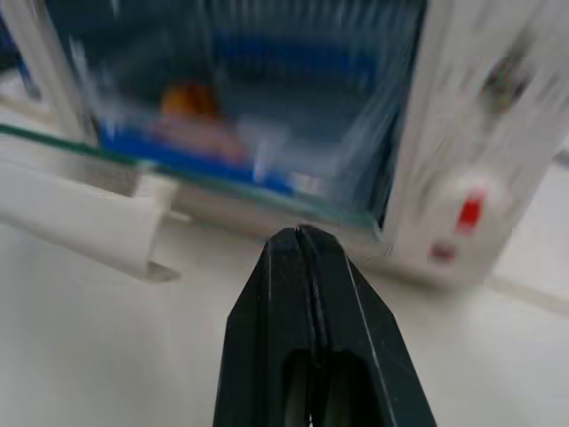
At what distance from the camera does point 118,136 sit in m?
0.282

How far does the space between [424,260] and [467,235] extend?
1.26 inches

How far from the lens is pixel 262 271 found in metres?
0.074

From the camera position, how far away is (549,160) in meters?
0.140

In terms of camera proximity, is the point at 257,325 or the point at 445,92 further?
the point at 445,92

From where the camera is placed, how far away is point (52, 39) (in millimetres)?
231

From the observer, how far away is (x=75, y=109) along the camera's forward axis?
0.257m

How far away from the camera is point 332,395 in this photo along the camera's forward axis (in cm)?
6.1

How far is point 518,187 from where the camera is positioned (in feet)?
0.486

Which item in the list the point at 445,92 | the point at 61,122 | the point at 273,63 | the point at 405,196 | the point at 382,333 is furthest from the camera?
the point at 273,63

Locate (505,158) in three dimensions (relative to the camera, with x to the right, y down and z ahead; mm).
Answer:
(94, -22, 144)

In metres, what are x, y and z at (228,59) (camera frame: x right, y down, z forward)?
(-0.055, -0.164, 0.377)

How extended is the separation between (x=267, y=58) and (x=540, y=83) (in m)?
0.278

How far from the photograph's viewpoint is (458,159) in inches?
6.09

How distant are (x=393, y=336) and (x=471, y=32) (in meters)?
0.118

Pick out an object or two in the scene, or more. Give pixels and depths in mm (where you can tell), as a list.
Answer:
- food container (221, 133)
- white door handle (79, 221)
- toaster oven (463, 133): 149 mm

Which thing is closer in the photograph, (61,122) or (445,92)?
(445,92)

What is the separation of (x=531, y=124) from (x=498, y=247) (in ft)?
0.210
